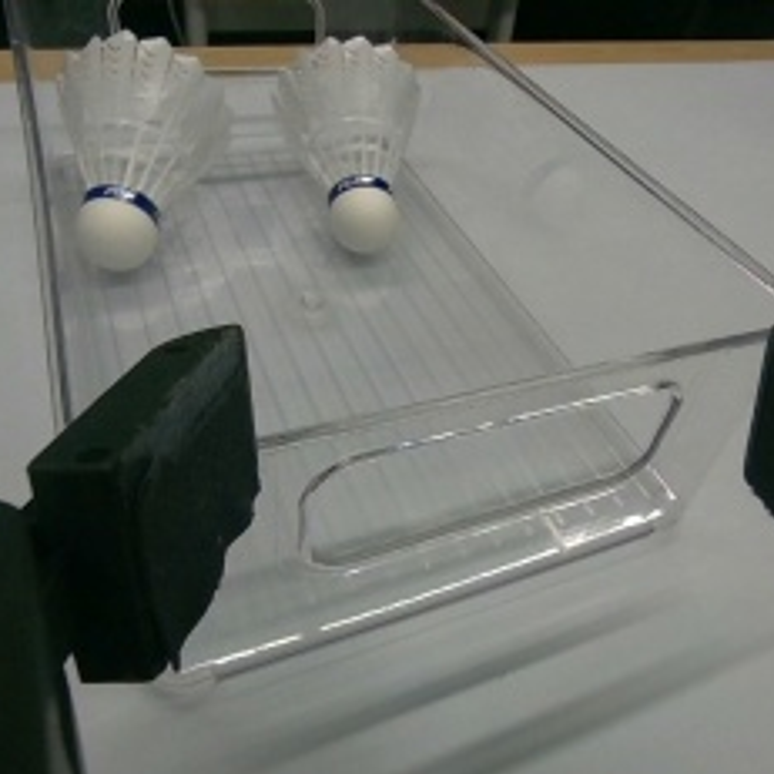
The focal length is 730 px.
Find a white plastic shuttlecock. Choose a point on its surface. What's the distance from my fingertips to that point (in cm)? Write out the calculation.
Where the fingertips would meet: pixel (517, 415), depth ≈ 11.2 cm
White plastic shuttlecock: pixel (346, 95), depth ≈ 28.2 cm
Ahead = object depth − fingertip depth = 28.2 − 11.2 = 17.0 cm
Right of the fingertips ≈ -5.1 cm
Down from the fingertips ≈ -12.1 cm
Total distance = √(ahead² + right² + down²) = √(17.0² + (-5.1)² + (-12.1)²) = 21.5 cm
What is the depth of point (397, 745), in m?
0.160
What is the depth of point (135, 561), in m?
0.071
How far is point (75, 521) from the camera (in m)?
0.069
